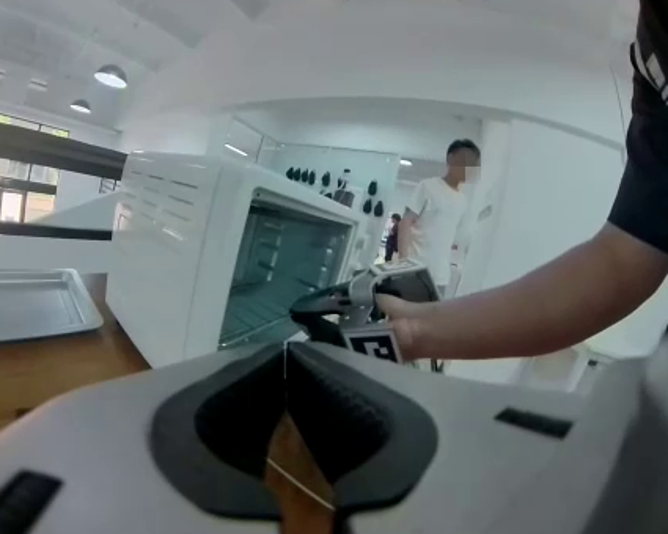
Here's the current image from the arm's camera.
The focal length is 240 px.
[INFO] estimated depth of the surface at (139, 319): 0.22 metres.
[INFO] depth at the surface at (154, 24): 1.72 metres.
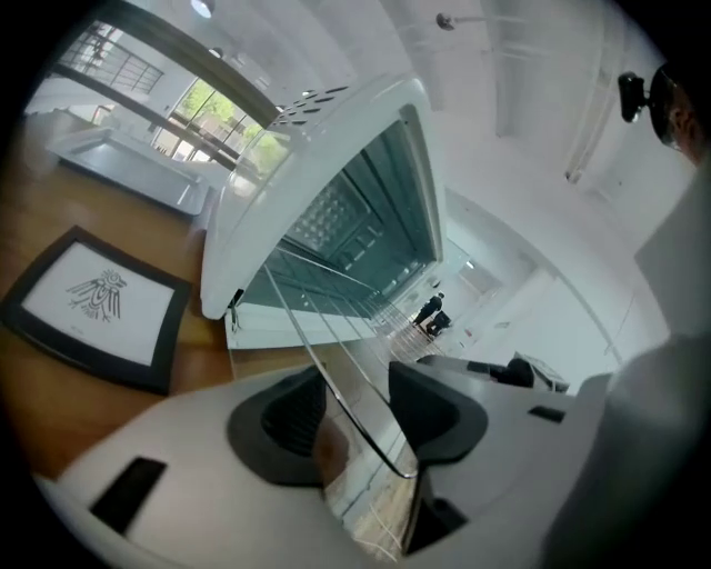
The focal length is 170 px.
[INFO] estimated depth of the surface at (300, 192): 0.10 metres.
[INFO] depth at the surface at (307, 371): 0.09 metres.
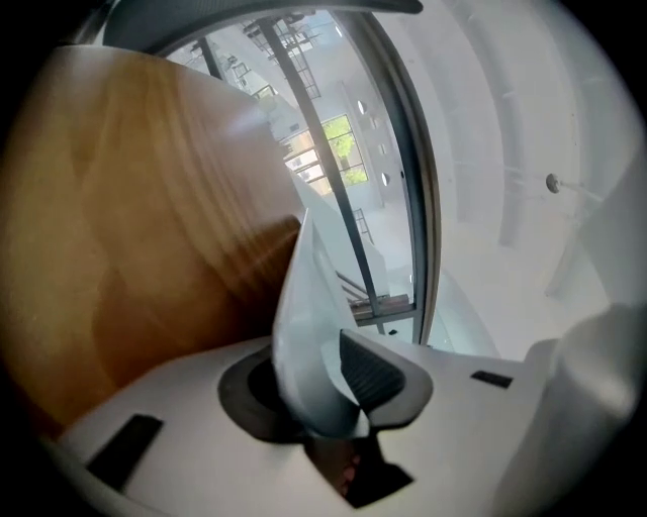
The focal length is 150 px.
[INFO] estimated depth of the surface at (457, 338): 2.65 metres.
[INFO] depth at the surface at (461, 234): 2.83 metres.
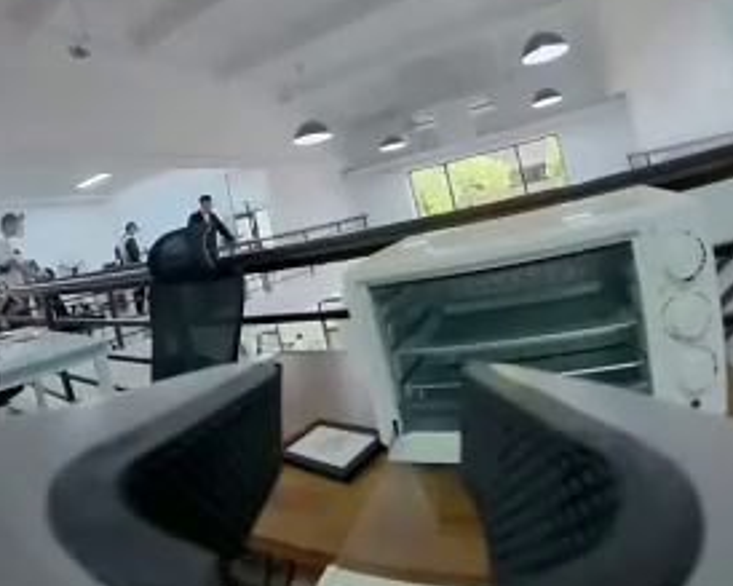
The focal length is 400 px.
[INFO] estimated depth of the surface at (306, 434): 0.66 metres.
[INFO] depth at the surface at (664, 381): 0.40 metres.
